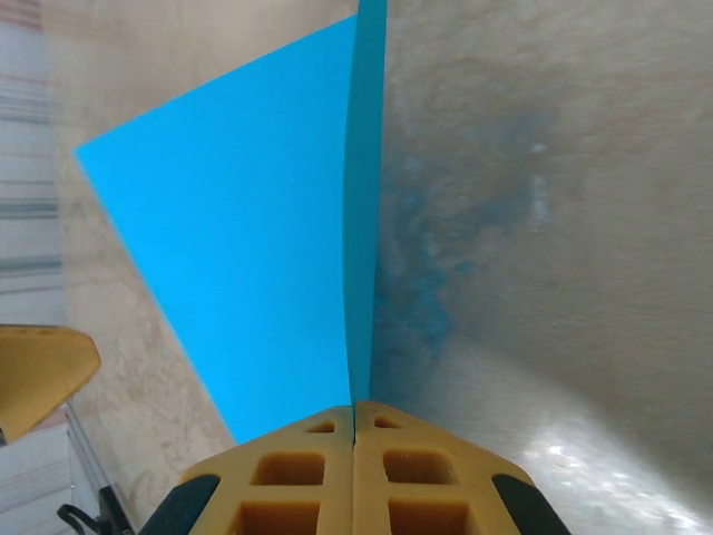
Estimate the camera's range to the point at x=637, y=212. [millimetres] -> 84 mm
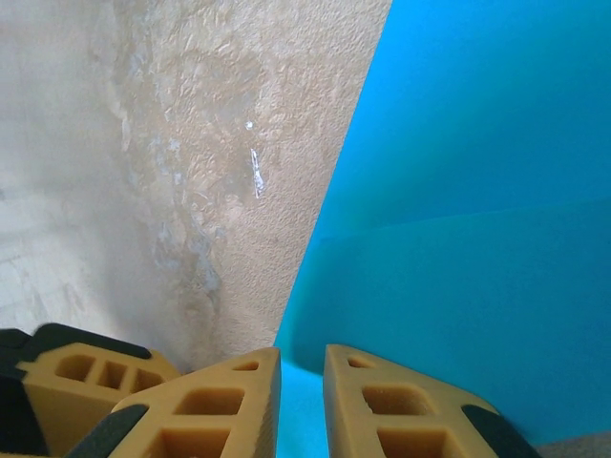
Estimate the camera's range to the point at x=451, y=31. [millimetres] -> 59 mm
